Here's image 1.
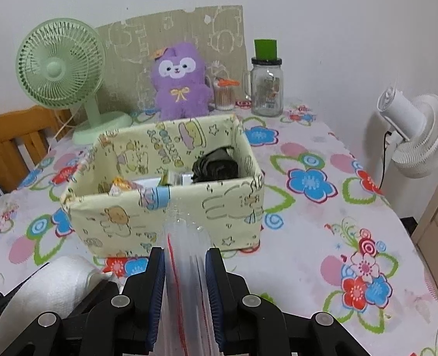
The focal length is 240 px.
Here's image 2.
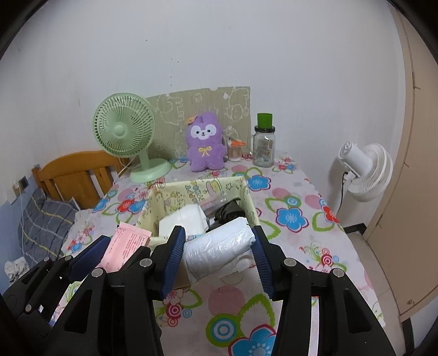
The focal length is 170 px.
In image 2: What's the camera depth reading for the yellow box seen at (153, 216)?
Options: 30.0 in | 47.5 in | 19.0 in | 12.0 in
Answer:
12.0 in
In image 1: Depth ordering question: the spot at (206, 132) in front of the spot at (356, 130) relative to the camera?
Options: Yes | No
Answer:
Yes
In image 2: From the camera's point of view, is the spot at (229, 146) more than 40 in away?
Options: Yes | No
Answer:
No
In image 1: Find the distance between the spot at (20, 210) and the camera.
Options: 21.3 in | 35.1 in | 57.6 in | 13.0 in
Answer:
13.0 in
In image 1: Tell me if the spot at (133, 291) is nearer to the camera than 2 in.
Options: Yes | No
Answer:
No
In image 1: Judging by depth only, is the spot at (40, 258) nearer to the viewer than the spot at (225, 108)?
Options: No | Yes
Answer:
Yes
